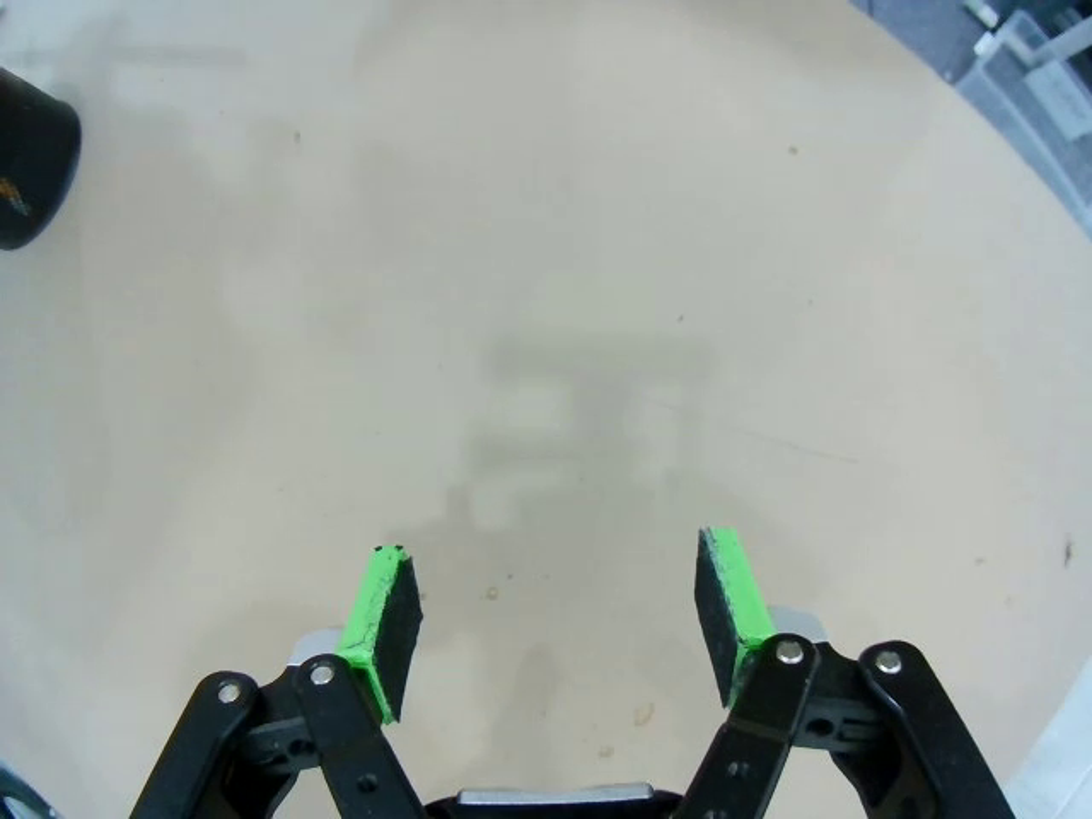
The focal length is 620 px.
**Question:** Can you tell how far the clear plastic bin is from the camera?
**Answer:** 0.759 metres

